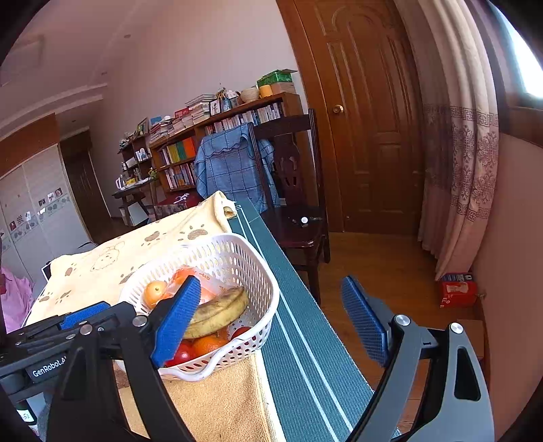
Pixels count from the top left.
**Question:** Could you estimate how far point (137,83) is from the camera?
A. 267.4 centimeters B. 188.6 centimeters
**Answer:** B.

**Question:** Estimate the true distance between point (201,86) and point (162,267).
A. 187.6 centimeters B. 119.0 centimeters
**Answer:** A.

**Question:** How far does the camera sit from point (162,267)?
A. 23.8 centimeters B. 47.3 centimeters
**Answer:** A.

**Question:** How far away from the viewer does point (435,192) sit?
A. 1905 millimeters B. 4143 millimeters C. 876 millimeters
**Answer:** C.

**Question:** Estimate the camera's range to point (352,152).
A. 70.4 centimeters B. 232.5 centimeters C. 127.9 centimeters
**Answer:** C.

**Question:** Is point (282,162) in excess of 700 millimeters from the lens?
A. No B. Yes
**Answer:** B.

